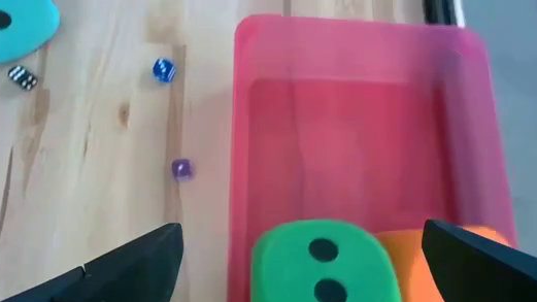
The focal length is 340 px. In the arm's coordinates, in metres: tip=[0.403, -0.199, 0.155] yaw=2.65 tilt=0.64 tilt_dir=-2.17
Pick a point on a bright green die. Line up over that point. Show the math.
Bright green die: pixel (326, 292)
Spot straight below the gripper: (288, 258)
Offset right in the image ~ 0.019 m
Offset up in the image ~ -0.018 m
Image right, in the arm's axes = (cos(yaw), sin(yaw)) = (cos(2.65), sin(2.65)) = (-0.882, 0.472)
Image up, in the arm's axes = (-sin(yaw), cos(yaw)) = (-0.472, -0.882)
Move = offset right * image right + offset up * image up = 0.019 * (-0.882, 0.472) + (-0.018) * (-0.472, -0.882) = (-0.008, 0.025) m
Goal = tip + move = (0.403, -0.199) + (-0.008, 0.025) = (0.395, -0.174) m
Distance to move = sqrt((-0.008)**2 + 0.025**2) = 0.026 m
Lined up before moving (within 0.02 m)? 0.026 >= 0.02, so no
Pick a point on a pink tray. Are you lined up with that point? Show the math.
Pink tray: pixel (367, 144)
Spot straight below the gripper: (288, 258)
Offset right in the image ~ 0.077 m
Offset up in the image ~ 0.101 m
Image right, in the arm's axes = (cos(yaw), sin(yaw)) = (cos(2.65), sin(2.65)) = (-0.882, 0.472)
Image up, in the arm's axes = (-sin(yaw), cos(yaw)) = (-0.472, -0.882)
Move = offset right * image right + offset up * image up = 0.077 * (-0.882, 0.472) + 0.101 * (-0.472, -0.882) = (-0.116, -0.053) m
Goal = tip + move = (0.403, -0.199) + (-0.116, -0.053) = (0.287, -0.252) m
Distance to move = sqrt((-0.116)**2 + (-0.053)**2) = 0.128 m
Lined up (within 0.02 m)? 0.128 >= 0.02, so no
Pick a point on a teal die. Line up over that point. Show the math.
Teal die: pixel (3, 29)
Spot straight below the gripper: (288, 258)
Offset right in the image ~ -0.208 m
Offset up in the image ~ 0.166 m
Image right, in the arm's axes = (cos(yaw), sin(yaw)) = (cos(2.65), sin(2.65)) = (-0.882, 0.472)
Image up, in the arm's axes = (-sin(yaw), cos(yaw)) = (-0.472, -0.882)
Move = offset right * image right + offset up * image up = -0.208 * (-0.882, 0.472) + 0.166 * (-0.472, -0.882) = (0.105, -0.245) m
Goal = tip + move = (0.403, -0.199) + (0.105, -0.245) = (0.508, -0.444) m
Distance to move = sqrt(0.105**2 + (-0.245)**2) = 0.267 m
Lined up before moving (within 0.02 m)? 0.267 >= 0.02, so no
